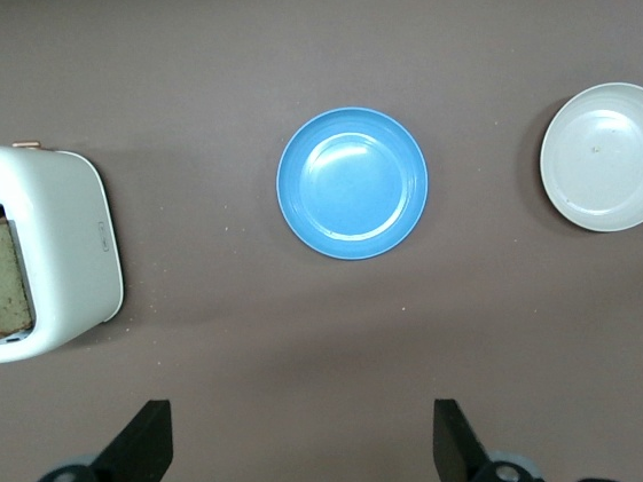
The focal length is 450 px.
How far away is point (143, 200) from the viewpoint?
60.5 cm

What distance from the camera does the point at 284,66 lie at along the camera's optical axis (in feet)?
1.925

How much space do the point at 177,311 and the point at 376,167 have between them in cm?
34.0

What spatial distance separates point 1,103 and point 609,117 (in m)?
0.811

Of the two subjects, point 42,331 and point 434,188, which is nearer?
point 42,331

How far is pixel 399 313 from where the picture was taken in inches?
24.78

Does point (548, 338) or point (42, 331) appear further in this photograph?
point (548, 338)

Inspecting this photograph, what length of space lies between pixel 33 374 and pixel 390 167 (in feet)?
1.892

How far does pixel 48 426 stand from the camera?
642 millimetres

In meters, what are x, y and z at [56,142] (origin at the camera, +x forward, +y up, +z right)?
(0.594, 0.131, -0.351)

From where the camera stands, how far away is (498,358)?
64.0 cm

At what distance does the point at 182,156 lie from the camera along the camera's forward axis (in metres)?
0.599

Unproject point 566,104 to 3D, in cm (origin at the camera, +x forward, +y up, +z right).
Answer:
(57.2, 17.9, 32.3)

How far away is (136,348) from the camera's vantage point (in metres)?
0.629

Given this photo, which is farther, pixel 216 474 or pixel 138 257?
pixel 216 474

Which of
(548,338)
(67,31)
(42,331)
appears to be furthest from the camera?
(548,338)

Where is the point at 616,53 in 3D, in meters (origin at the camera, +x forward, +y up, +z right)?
(0.589, 0.256, 0.401)

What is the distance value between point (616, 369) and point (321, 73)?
0.605 meters

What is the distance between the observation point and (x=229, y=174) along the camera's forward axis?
60.3 centimetres

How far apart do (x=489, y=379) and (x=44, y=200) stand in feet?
2.016

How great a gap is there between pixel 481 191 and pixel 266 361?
38.6 centimetres

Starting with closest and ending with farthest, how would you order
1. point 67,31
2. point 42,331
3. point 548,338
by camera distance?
point 42,331 < point 67,31 < point 548,338

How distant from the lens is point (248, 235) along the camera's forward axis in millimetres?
613
